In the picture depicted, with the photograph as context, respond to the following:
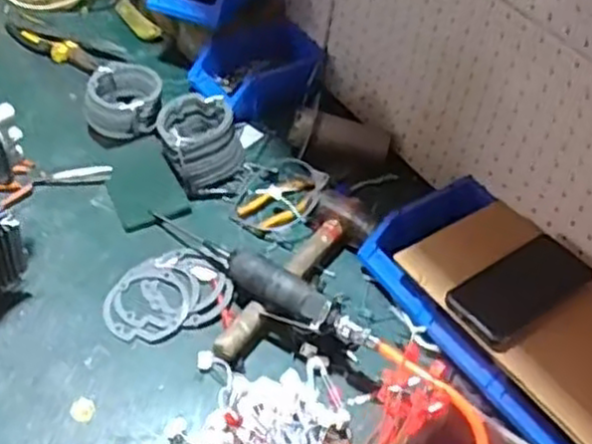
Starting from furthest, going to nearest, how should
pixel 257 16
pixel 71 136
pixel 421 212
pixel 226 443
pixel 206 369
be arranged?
1. pixel 257 16
2. pixel 71 136
3. pixel 421 212
4. pixel 206 369
5. pixel 226 443

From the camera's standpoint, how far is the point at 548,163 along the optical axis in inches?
33.61

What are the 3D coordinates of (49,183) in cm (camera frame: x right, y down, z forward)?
(-33.2, -5.1, 100.7)

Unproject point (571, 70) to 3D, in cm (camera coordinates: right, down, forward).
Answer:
(28.7, -15.8, 77.0)

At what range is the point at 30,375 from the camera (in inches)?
32.05

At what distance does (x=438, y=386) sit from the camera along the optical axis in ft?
2.355

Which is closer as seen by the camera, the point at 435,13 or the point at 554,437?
the point at 554,437

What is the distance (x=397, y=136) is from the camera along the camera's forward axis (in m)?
1.053

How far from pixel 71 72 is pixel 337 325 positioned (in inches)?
25.99

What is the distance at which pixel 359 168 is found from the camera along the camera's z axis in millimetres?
1051

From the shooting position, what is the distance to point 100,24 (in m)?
1.257

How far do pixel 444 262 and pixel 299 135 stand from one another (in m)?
0.302

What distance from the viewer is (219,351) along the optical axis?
821mm

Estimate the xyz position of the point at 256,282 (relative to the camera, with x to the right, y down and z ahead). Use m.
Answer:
(-0.044, 0.067, 0.834)

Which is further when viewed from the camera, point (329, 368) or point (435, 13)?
point (435, 13)

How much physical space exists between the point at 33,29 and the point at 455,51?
2.277 ft

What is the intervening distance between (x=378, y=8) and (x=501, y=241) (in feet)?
1.200

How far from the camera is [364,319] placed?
88.5 cm

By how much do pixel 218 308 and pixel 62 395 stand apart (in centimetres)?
19.7

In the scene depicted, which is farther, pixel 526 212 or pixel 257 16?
pixel 257 16

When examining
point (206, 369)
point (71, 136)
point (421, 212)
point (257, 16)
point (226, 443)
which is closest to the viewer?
point (226, 443)

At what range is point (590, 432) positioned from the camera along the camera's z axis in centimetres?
72.6

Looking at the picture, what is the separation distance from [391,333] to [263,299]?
6.42 inches
